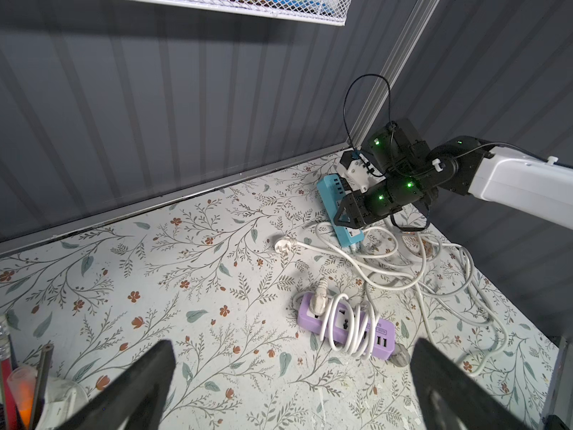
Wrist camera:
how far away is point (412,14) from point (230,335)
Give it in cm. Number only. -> 77.8
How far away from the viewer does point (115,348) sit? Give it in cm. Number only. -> 34.4
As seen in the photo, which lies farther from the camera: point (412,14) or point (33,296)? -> point (412,14)
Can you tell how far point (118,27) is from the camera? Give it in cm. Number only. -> 30.0
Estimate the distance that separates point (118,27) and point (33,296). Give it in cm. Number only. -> 36.7
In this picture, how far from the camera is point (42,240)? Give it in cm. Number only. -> 40.3
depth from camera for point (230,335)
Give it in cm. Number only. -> 39.1
